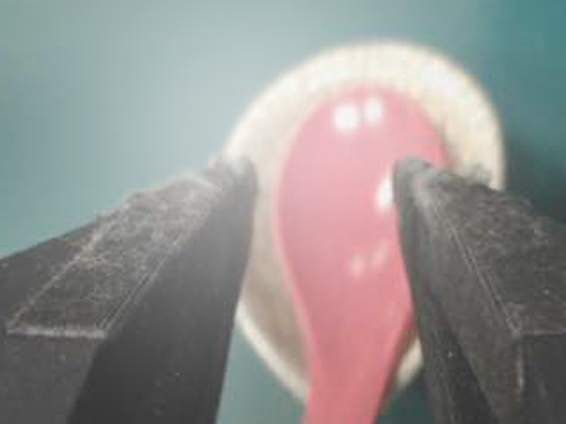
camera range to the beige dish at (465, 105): 240 millimeters
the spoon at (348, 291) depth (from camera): 228 millimeters
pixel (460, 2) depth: 301 millimeters
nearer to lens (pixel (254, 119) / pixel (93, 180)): Pixel (254, 119)
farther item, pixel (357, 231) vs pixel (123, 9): Pixel (123, 9)
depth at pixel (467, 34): 293 millimeters
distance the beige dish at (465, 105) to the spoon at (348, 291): 47 millimeters
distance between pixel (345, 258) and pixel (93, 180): 92 millimeters
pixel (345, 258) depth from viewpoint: 236 millimeters
